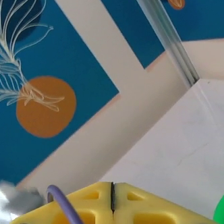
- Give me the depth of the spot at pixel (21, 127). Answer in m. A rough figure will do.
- 0.67 meters
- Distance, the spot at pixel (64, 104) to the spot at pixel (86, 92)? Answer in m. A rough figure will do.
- 0.07 meters
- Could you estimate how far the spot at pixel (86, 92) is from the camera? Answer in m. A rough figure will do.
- 0.74 meters
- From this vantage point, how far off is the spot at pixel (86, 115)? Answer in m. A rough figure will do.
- 0.75 meters
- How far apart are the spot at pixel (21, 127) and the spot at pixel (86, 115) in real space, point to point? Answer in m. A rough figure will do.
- 0.18 meters
